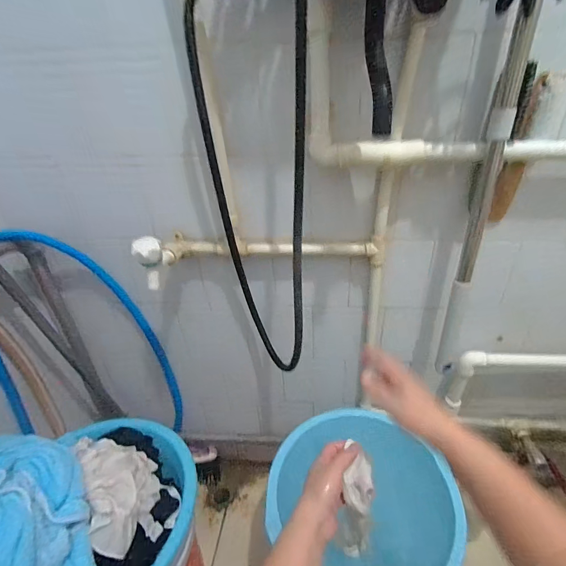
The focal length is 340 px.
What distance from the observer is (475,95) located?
0.477m

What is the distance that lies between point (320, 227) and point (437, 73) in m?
0.278

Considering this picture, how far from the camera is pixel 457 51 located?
45.2cm

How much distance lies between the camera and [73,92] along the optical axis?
659mm

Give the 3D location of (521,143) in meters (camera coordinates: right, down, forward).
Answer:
(0.352, -0.204, 0.476)

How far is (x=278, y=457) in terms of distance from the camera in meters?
0.658

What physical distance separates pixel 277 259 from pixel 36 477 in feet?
1.606

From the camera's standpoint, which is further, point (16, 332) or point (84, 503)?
point (16, 332)

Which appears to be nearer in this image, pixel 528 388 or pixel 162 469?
pixel 162 469

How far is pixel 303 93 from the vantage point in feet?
1.389

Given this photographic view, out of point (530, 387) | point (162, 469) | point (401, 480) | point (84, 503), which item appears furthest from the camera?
point (530, 387)

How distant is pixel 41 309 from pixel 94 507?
0.397 m

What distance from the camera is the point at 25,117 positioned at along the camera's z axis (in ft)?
2.076

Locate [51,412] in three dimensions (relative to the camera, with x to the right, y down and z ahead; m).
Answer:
(-0.501, 0.284, 0.765)

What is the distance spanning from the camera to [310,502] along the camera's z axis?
1.269 ft

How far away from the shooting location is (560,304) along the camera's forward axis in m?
0.615

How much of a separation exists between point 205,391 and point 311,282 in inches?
17.28

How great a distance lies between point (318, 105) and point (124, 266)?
0.492 meters

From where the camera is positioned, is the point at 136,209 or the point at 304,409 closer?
the point at 136,209

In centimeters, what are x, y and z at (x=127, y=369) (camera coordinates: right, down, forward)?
(-38.7, 22.0, 87.4)

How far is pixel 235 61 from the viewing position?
0.493 metres

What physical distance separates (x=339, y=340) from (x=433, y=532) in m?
0.376

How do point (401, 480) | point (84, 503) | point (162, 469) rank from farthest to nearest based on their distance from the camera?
point (162, 469) → point (401, 480) → point (84, 503)
